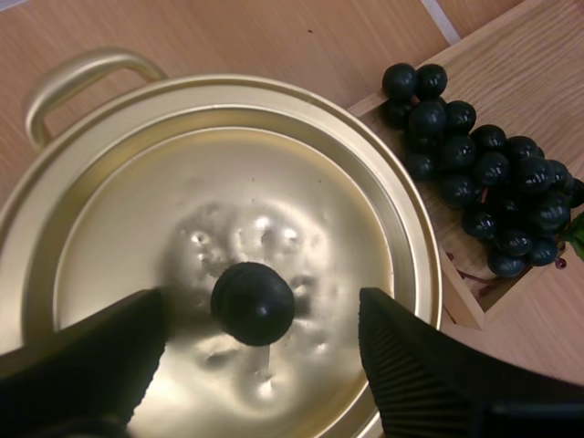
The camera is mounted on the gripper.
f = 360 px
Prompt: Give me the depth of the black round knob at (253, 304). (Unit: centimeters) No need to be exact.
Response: 12

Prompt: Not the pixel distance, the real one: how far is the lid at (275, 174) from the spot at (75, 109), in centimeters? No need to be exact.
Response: 13

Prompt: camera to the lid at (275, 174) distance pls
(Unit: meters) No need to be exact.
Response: 0.14

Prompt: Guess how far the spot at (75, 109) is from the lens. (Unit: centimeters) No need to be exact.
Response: 20

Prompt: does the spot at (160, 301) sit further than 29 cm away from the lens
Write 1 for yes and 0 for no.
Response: 0

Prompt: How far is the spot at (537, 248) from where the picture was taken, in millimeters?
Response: 216

